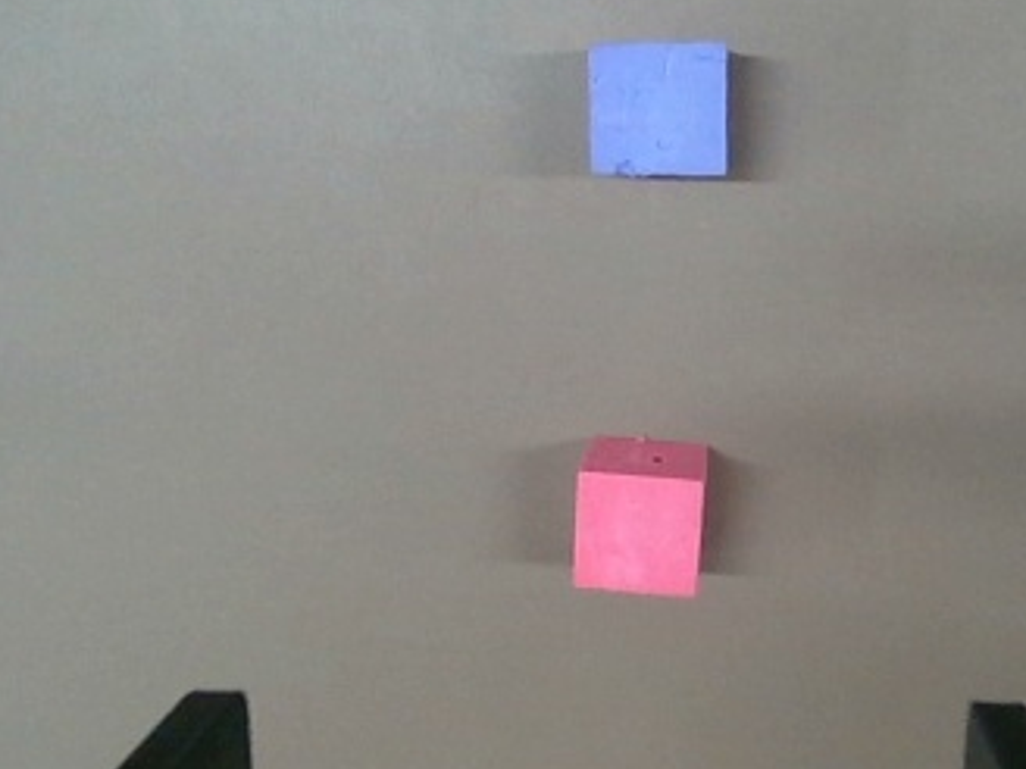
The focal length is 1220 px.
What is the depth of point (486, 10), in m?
0.60
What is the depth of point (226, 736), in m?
0.14
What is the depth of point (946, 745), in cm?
65.3
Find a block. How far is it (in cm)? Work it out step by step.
Location: (636, 542)
Opposite edges: (634, 590), (645, 438)
Span in pixels = sqrt((645 - 634)**2 + (590 - 438)**2) = 152 px
Physical span ~ 7.7 cm
Depth = focal length * physical span / span in pixels = 1220 * 7.7 / 152 = 61.8 cm
